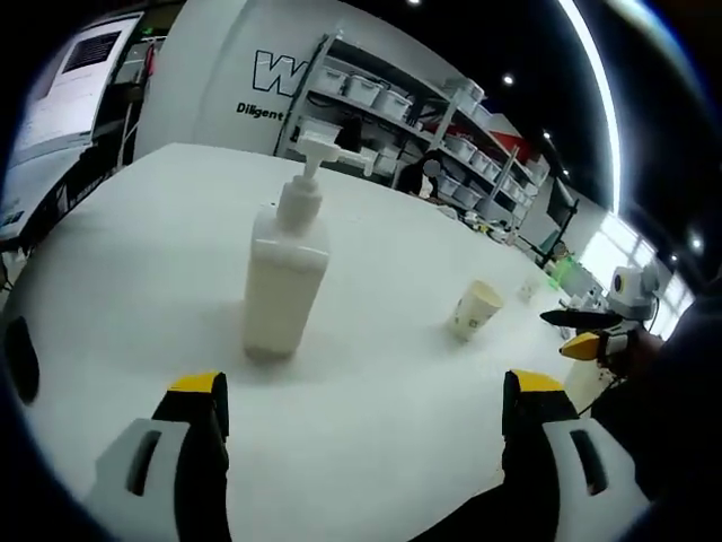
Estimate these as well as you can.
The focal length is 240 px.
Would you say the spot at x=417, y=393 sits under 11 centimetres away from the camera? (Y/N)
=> N.
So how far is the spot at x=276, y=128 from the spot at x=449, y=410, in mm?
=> Roughly 2878 millimetres in a straight line.
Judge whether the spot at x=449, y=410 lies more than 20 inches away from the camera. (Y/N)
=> N.
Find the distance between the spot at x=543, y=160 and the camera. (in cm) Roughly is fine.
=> 358 centimetres.
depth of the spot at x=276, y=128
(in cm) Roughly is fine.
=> 220 centimetres from the camera.
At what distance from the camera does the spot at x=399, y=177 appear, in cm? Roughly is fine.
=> Estimated at 242 centimetres.
